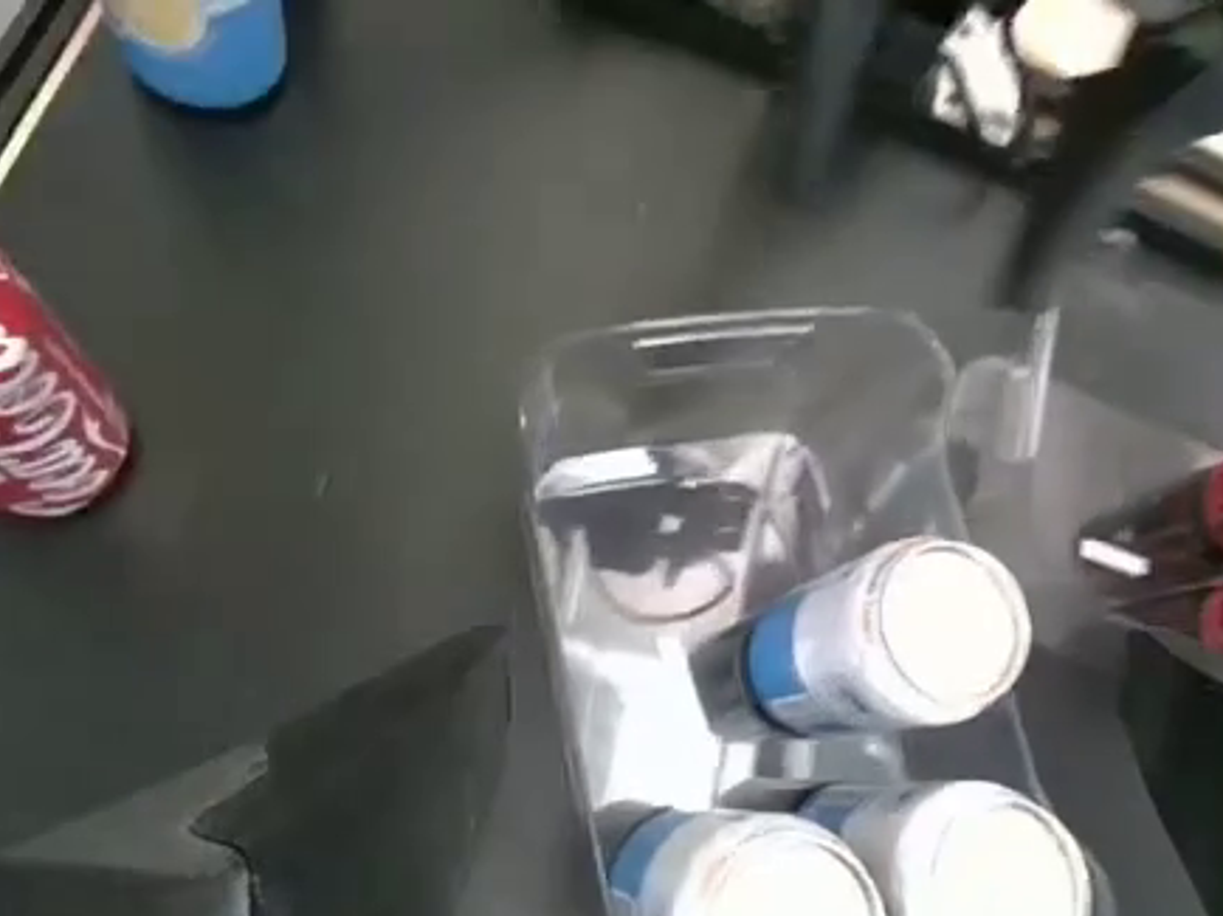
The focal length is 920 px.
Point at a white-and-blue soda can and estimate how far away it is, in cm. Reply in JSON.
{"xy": [891, 649], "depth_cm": 30.2}
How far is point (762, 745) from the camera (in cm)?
40.8
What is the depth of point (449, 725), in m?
0.086
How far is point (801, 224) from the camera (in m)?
0.497
